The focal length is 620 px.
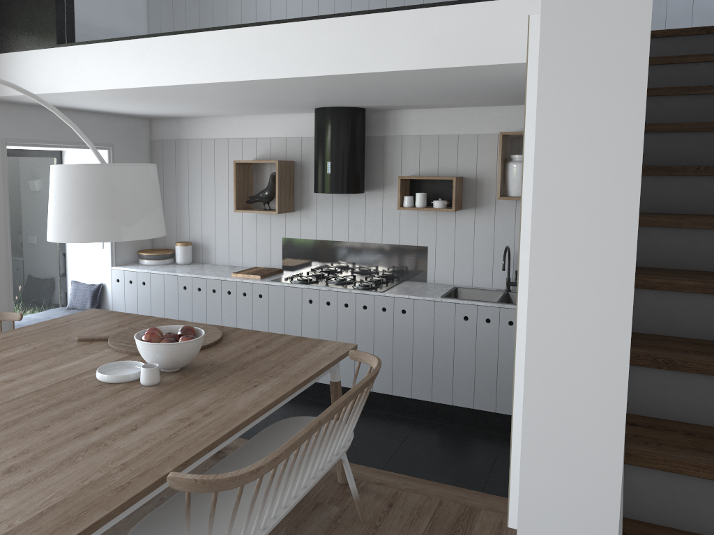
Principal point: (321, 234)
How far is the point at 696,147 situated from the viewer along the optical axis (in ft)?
8.75

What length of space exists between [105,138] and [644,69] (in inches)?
205

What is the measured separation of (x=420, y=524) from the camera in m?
2.91

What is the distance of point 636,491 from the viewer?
5.33 ft

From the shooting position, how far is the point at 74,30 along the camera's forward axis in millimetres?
3993

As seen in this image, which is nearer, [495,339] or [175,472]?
[175,472]

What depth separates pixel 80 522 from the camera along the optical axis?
1.60m

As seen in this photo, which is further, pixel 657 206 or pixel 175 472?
pixel 657 206

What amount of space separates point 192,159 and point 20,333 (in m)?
2.82

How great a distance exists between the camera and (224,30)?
11.2ft

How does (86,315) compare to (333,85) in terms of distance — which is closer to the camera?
(333,85)

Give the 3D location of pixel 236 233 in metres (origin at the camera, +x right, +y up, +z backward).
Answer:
(-0.79, 0.01, -5.77)

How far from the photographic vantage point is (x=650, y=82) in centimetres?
320

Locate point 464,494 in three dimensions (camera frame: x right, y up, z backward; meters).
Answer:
(0.74, -1.34, -3.18)

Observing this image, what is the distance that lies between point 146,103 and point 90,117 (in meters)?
1.04

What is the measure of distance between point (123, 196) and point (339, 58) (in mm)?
1416

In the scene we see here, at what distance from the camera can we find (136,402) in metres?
2.42

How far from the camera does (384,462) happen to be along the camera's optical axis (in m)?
3.81

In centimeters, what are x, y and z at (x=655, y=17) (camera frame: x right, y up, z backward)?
(225, 147, -417)

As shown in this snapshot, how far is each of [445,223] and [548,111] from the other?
3862mm

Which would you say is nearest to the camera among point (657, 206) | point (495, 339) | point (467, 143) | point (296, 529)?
point (657, 206)

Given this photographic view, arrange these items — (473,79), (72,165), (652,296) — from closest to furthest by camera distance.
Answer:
(652,296) < (72,165) < (473,79)

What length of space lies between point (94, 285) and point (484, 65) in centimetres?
430
